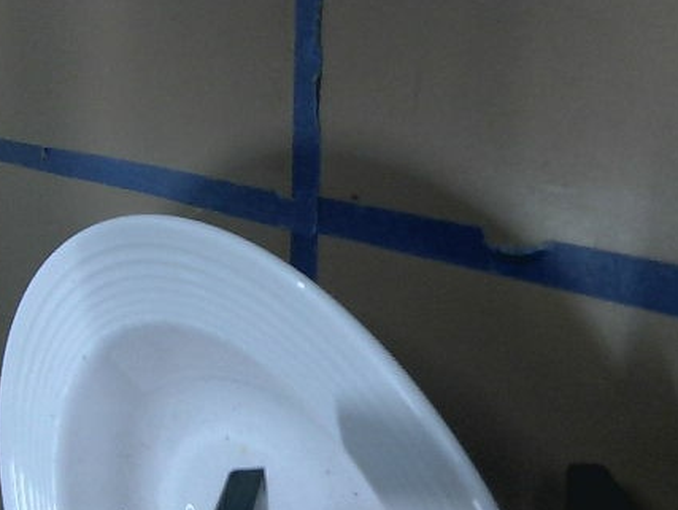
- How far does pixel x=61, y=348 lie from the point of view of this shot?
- ~22.9 cm
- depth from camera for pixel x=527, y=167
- ~14.5 cm
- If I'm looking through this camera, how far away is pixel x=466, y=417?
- ~16.6 cm
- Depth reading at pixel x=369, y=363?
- ~14.0 cm
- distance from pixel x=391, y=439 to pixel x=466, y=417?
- ~3.1 cm
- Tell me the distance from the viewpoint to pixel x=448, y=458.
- ~13.1 cm
